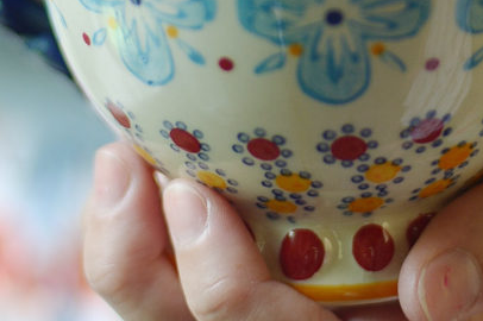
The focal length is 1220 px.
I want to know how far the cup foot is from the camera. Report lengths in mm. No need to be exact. 226 mm
